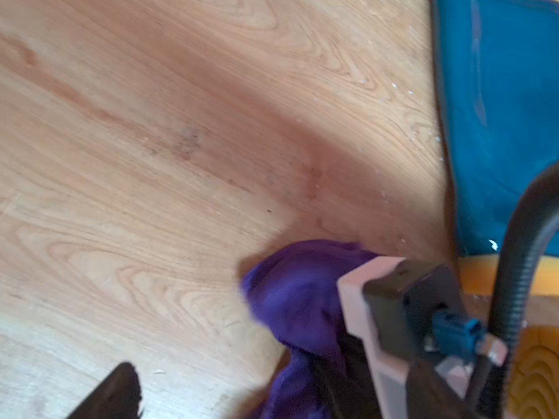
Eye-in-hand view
**Question:** distance camera the surface at [154, 59]
1) 238 millimetres 2) 163 millimetres
**Answer:** 1

**Question:** Find the depth of the surface at [309, 283].
1) 253 millimetres 2) 175 millimetres 3) 364 millimetres 4) 524 millimetres
**Answer:** 1

**Question:** How far are the surface at [309, 283] and the surface at [86, 78] from each other?
1) 608 millimetres 2) 199 millimetres 3) 419 millimetres 4) 288 millimetres
**Answer:** 2

